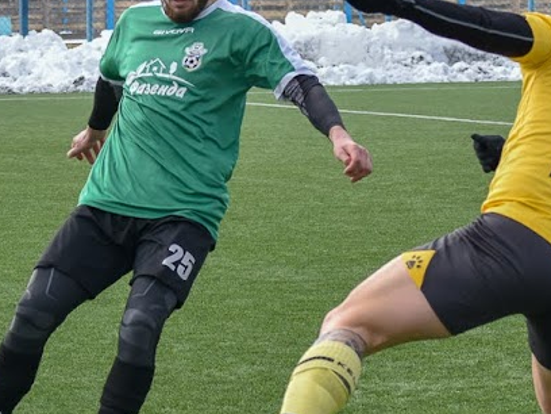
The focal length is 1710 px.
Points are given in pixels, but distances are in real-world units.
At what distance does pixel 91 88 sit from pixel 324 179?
1208cm

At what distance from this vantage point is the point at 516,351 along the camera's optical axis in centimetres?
679

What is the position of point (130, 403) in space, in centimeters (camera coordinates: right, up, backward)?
(-40, -55, -480)

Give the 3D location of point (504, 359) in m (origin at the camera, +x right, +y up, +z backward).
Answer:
(0.89, -0.59, -6.65)

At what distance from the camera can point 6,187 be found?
12916mm

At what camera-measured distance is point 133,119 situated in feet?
16.8

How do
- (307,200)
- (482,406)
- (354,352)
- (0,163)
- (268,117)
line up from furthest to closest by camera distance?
(268,117) → (0,163) → (307,200) → (482,406) → (354,352)

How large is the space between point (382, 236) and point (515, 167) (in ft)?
20.0

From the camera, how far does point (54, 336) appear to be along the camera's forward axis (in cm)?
725

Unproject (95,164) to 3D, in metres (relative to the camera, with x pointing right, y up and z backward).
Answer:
(-0.54, 0.13, -5.24)

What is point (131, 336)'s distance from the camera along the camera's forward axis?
474cm

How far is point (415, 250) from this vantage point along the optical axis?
392 cm

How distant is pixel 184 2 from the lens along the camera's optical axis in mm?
5032

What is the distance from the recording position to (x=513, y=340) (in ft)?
22.9

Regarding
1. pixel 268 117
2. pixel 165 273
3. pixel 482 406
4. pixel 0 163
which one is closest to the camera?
pixel 165 273

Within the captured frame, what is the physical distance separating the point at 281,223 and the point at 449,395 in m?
4.82

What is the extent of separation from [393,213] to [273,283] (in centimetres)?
265

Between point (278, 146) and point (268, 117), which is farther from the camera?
point (268, 117)

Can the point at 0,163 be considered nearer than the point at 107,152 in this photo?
No

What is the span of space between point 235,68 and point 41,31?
23.2 meters

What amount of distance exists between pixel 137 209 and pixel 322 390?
141cm

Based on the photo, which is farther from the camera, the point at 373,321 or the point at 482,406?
the point at 482,406

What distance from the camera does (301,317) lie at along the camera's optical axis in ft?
25.1
